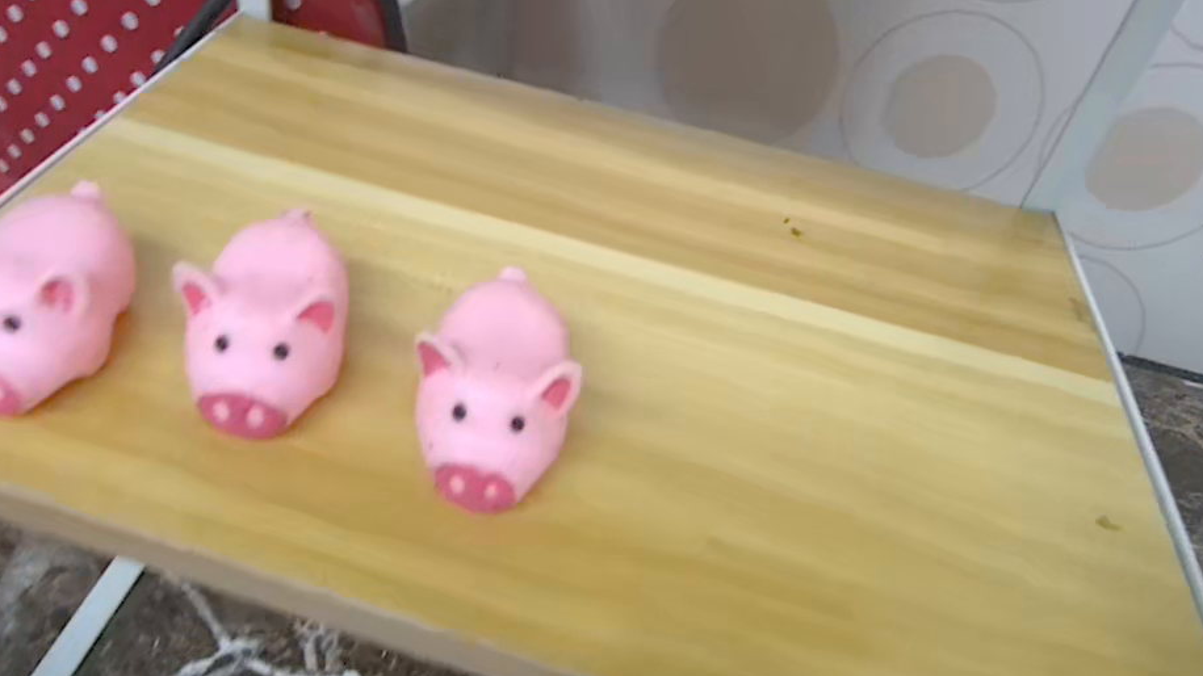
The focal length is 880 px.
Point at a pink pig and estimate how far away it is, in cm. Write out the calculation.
Location: (40, 288)
Endpoints: (7, 213), (60, 387)
Apparent size = √((60 - 7)² + (387 - 213)²) = 182 px
Real size ≈ 3.7 cm
Depth = focal length × real size / apparent size = 880 × 3.7 / 182 = 17.9 cm
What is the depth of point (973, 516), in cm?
19.1
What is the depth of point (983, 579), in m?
0.179
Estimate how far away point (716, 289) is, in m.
0.238
